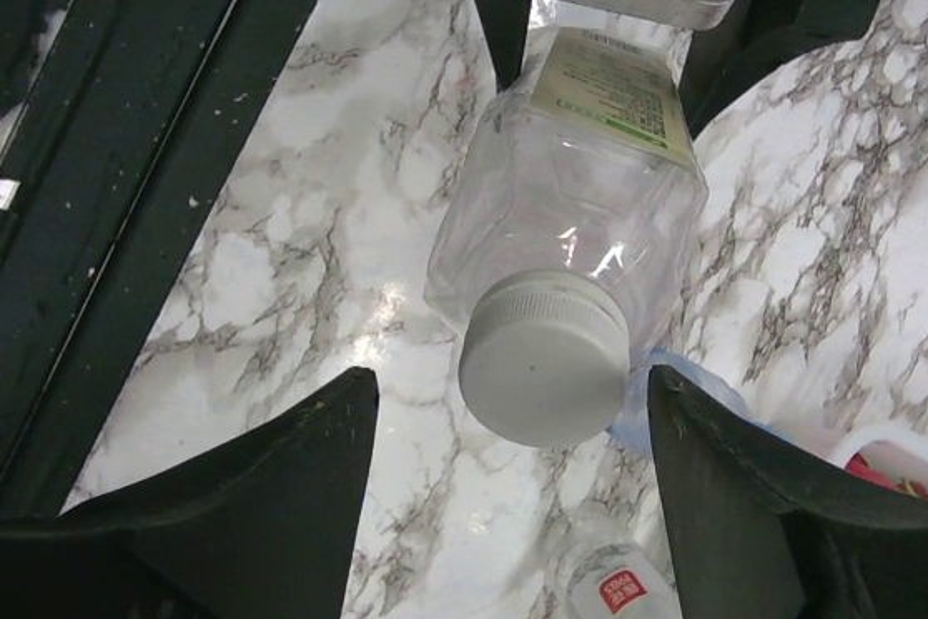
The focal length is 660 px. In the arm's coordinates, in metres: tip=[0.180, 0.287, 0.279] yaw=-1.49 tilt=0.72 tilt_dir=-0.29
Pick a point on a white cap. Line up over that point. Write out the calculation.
White cap: pixel (544, 351)
Spot straight below the gripper: (509, 382)
Gap right in the picture: about 0.007 m
Gap up in the picture: about 0.008 m
Picture right, in the arm's axes = (cos(yaw), sin(yaw)) = (cos(-1.49), sin(-1.49)) = (0.081, -0.997)
Picture up, in the arm's axes = (-sin(yaw), cos(yaw)) = (0.997, 0.081)
Move = gap right * picture right + gap up * picture up = 0.007 * (0.081, -0.997) + 0.008 * (0.997, 0.081) = (0.009, -0.006) m
Goal = tip + move = (0.180, 0.287) + (0.009, -0.006) = (0.189, 0.281) m
Distance to move = sqrt(0.009^2 + (-0.006)^2) = 0.011 m
Lined up to begin with (within 0.02 m)? 0.011 < 0.02, so yes
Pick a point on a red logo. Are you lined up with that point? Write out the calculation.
Red logo: pixel (622, 588)
Spot straight below the gripper: (509, 382)
Gap right in the picture: about 0.112 m
Gap up in the picture: about -0.199 m
Picture right, in the arm's axes = (cos(yaw), sin(yaw)) = (cos(-1.49), sin(-1.49)) = (0.081, -0.997)
Picture up, in the arm's axes = (-sin(yaw), cos(yaw)) = (0.997, 0.081)
Move = gap right * picture right + gap up * picture up = 0.112 * (0.081, -0.997) + (-0.199) * (0.997, 0.081) = (-0.189, -0.128) m
Goal = tip + move = (0.180, 0.287) + (-0.189, -0.128) = (-0.009, 0.159) m
Distance to move = sqrt((-0.189)^2 + (-0.128)^2) = 0.228 m
Lined up (within 0.02 m)? 0.228 >= 0.02, so no
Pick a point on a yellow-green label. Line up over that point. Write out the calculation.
Yellow-green label: pixel (604, 84)
Spot straight below the gripper: (509, 382)
Gap right in the picture: about 0.057 m
Gap up in the picture: about 0.075 m
Picture right, in the arm's axes = (cos(yaw), sin(yaw)) = (cos(-1.49), sin(-1.49)) = (0.081, -0.997)
Picture up, in the arm's axes = (-sin(yaw), cos(yaw)) = (0.997, 0.081)
Move = gap right * picture right + gap up * picture up = 0.057 * (0.081, -0.997) + 0.075 * (0.997, 0.081) = (0.079, -0.051) m
Goal = tip + move = (0.180, 0.287) + (0.079, -0.051) = (0.259, 0.236) m
Distance to move = sqrt(0.079^2 + (-0.051)^2) = 0.094 m
Lined up to begin with (within 0.02 m)? 0.094 >= 0.02, so no
